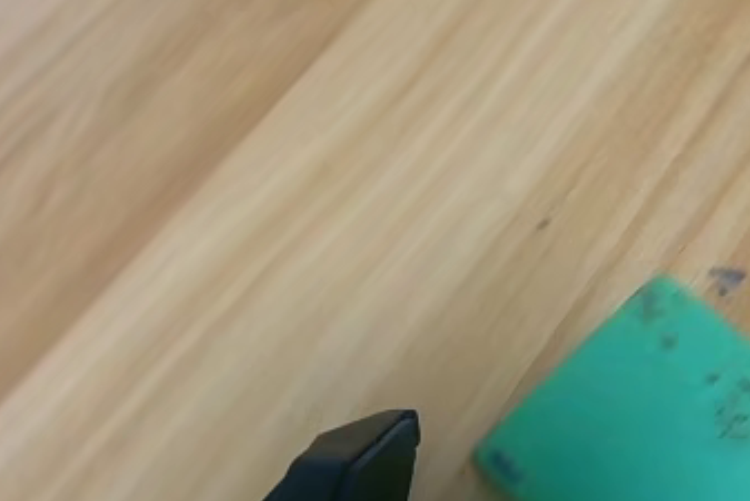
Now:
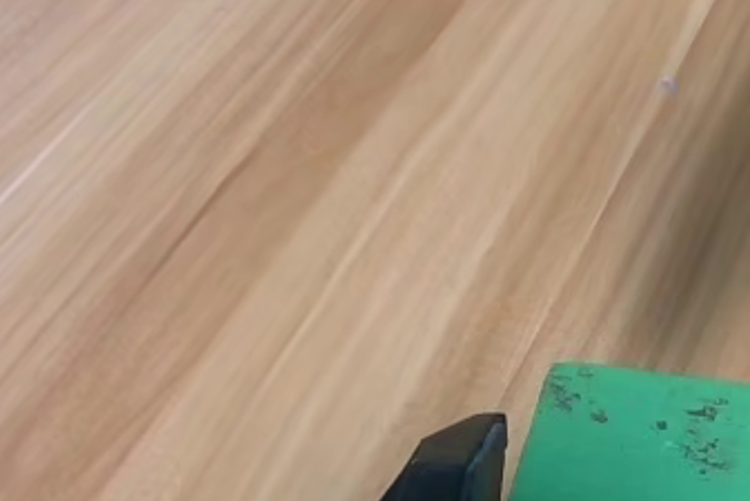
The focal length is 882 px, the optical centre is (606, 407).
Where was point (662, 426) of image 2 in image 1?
moved
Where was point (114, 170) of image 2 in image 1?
out of view
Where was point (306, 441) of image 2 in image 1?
out of view
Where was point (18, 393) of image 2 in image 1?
out of view
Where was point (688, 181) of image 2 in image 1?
out of view
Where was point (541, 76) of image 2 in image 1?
out of view
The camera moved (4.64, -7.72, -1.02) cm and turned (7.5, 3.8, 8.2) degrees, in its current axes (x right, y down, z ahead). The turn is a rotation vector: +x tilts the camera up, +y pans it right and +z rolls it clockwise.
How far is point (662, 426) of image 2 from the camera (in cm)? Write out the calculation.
Same point in image 1: it moved, so can't triangulate
Depth by eye ≈ 11.2 cm
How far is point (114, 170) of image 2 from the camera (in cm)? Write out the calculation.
Same point in image 1: out of view, so can't triangulate
Depth by eye ≈ 27.0 cm
